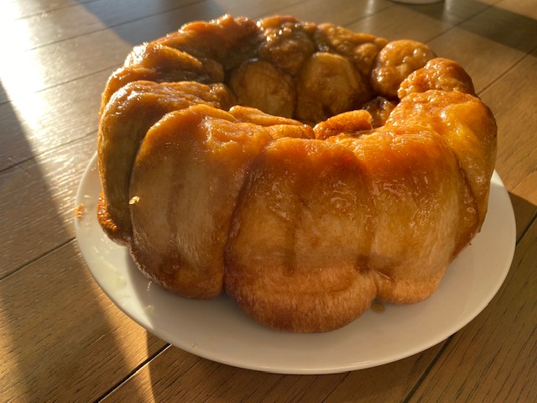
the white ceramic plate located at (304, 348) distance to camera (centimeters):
46.6
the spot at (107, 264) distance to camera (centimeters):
51.3
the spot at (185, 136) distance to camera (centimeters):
46.5
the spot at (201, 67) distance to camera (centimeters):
57.0
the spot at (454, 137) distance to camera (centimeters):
48.6
